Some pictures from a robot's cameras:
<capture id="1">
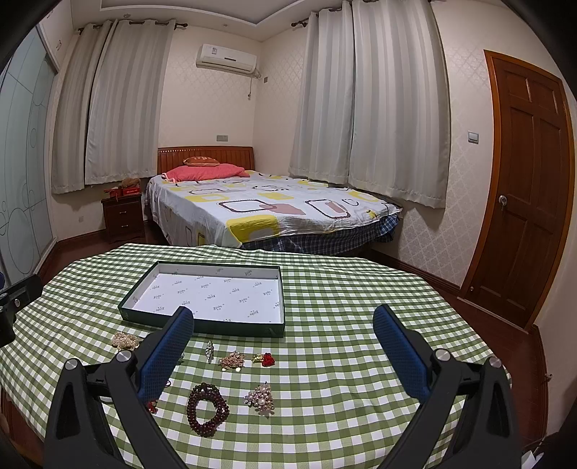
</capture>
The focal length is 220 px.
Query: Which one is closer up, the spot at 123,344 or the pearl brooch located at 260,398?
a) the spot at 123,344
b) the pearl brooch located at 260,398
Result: b
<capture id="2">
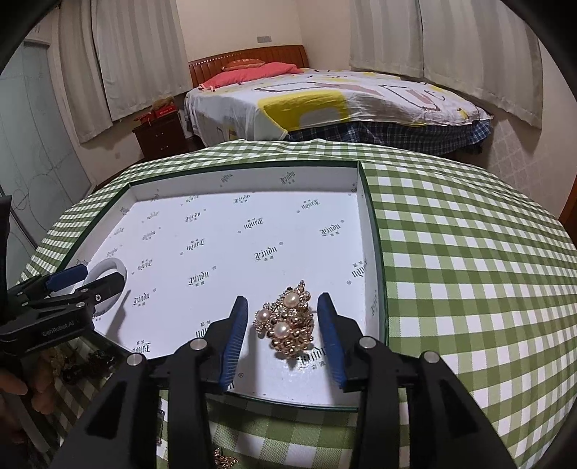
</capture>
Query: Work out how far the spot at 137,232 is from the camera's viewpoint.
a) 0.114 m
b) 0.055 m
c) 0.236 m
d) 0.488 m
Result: c
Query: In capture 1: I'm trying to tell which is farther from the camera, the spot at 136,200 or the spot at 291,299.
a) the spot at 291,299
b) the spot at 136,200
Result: b
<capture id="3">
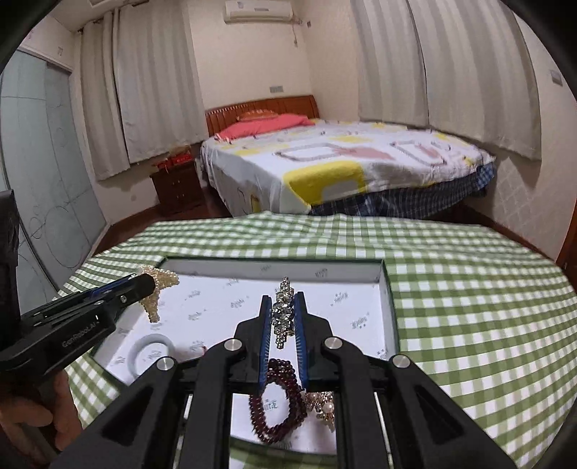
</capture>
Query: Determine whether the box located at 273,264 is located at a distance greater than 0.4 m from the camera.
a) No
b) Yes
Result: a
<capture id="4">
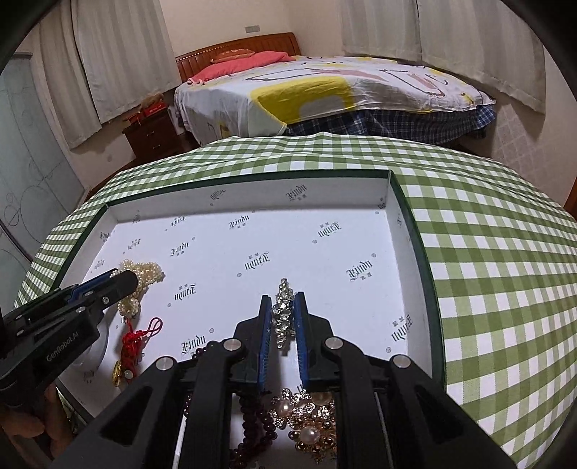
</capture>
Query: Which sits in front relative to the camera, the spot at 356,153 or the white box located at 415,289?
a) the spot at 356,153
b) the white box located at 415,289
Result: b
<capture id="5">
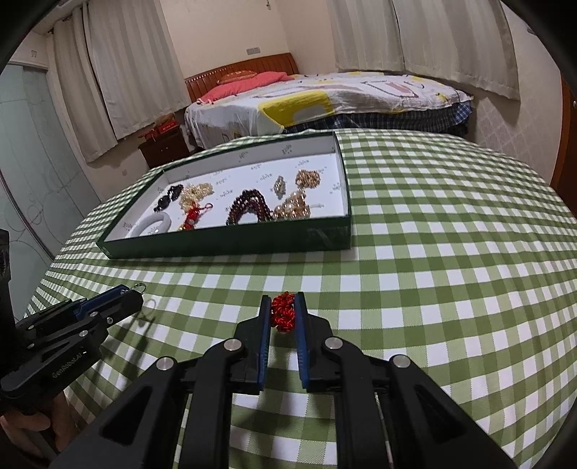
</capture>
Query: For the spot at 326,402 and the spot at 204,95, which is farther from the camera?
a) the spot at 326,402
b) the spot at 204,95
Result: b
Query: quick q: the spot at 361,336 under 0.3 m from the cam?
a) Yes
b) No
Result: a
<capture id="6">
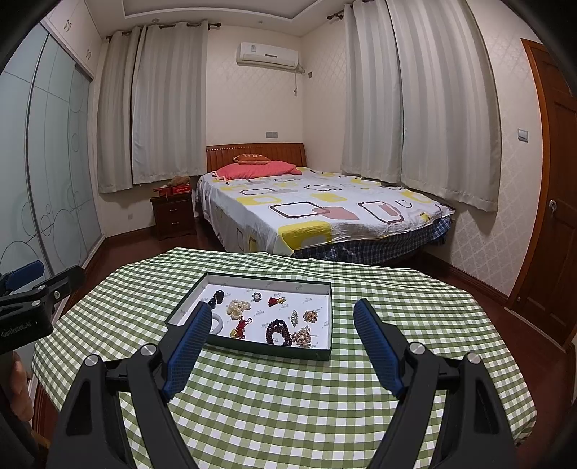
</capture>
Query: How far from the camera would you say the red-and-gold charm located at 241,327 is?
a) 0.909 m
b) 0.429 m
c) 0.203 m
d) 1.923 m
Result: b
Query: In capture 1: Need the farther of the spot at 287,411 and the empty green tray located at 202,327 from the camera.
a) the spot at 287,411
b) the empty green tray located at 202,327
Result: b
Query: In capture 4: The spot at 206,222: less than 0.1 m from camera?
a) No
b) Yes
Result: a
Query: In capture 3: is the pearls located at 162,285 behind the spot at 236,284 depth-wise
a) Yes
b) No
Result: b
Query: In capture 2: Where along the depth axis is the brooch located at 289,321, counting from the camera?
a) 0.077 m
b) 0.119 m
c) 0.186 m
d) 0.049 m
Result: b
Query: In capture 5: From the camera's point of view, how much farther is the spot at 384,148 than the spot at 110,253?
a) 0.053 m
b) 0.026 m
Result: a
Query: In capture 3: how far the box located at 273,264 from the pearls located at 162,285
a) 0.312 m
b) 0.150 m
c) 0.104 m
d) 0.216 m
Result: b
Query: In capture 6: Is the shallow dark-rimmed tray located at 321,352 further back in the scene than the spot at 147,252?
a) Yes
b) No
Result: b
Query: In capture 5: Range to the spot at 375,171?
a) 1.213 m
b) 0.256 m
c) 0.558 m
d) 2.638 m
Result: b
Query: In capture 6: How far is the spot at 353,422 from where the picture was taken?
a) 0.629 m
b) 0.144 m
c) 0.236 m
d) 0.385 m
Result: c
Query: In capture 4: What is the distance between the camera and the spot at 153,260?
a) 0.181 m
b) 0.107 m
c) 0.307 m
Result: a
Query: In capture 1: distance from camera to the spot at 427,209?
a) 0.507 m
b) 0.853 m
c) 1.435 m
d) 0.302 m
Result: c
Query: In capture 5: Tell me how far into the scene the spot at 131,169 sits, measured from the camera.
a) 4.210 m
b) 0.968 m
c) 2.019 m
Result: c
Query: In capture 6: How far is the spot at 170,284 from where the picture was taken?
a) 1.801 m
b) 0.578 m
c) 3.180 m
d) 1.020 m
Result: b
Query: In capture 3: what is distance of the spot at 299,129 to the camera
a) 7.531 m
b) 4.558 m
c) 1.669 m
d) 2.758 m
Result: c
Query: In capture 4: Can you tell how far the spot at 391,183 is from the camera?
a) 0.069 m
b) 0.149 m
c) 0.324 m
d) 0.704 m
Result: b
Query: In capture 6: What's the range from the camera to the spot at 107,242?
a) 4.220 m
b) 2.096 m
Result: b
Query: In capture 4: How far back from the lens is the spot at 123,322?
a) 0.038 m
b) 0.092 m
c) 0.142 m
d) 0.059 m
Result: c
